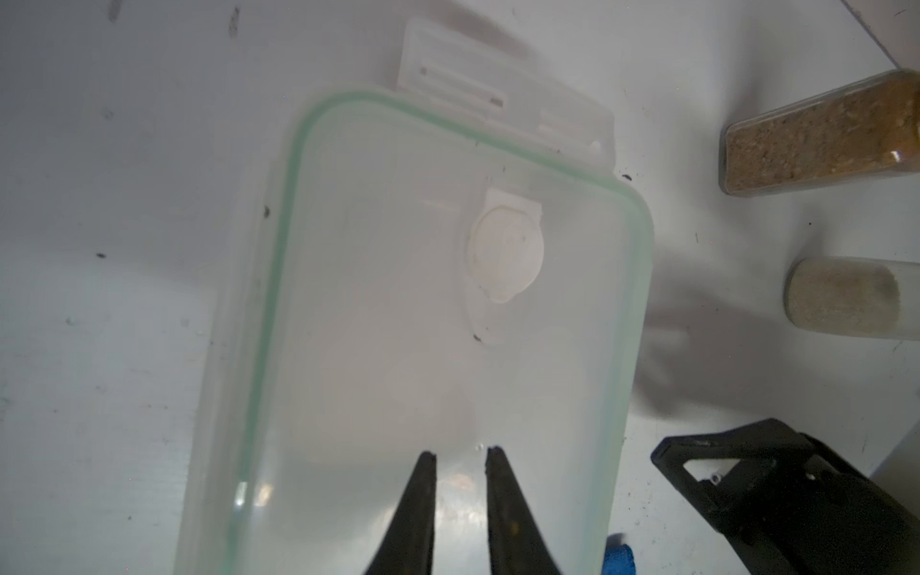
<question>vertical offset, wrist-cam image, gripper line to the brown spice jar at [817, 134]</question>
<answer>0.074 metres up</answer>
<question>Forward distance along the gripper's axis, fingertips to the brown spice jar at [817, 134]?</question>
<answer>0.154 metres</answer>
<question>You're trying to reach the brown spice jar at [817, 134]. Move left or right?</question>
<answer>right</answer>
